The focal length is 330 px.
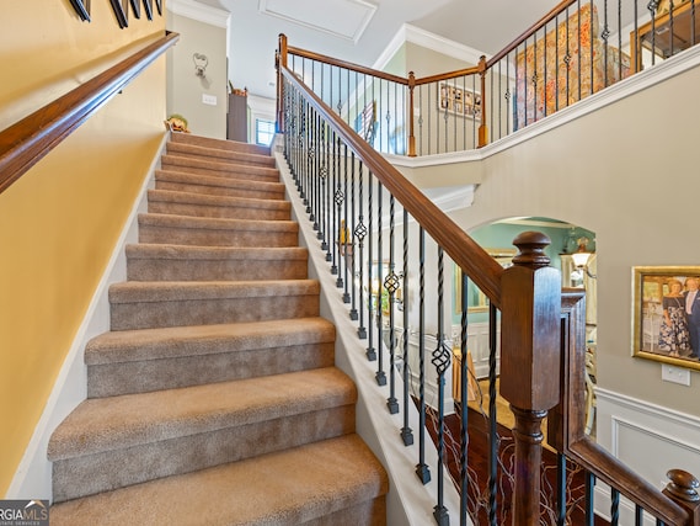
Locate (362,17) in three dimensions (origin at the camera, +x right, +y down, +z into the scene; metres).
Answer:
(0.18, -3.34, 4.50)

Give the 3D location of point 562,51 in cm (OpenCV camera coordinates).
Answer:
(291, -289, 439)

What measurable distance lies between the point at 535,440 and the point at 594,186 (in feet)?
7.92

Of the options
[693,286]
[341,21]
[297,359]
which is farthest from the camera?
[341,21]

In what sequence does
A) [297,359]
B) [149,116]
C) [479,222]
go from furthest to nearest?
[479,222] > [149,116] > [297,359]

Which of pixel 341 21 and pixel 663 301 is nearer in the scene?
pixel 663 301

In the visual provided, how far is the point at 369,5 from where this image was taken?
430 cm

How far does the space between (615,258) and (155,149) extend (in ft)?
10.9

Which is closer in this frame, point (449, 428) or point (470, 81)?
point (449, 428)

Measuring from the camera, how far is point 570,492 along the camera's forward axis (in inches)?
99.5

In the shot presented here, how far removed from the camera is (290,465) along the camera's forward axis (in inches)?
42.6

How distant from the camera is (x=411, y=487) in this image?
994 millimetres

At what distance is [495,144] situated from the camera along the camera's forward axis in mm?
3284

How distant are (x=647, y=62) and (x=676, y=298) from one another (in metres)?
4.20

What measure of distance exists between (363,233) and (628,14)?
5.44m

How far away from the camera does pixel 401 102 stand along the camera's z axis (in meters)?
5.03

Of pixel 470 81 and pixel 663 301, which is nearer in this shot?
pixel 663 301

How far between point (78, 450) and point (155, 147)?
2123mm

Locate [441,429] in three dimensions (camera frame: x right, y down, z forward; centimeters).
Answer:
(26, 48, 94)

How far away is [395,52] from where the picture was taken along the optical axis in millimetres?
4946

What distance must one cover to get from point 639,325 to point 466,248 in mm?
2126

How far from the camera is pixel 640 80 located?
2.04m

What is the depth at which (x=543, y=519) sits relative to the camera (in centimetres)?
236
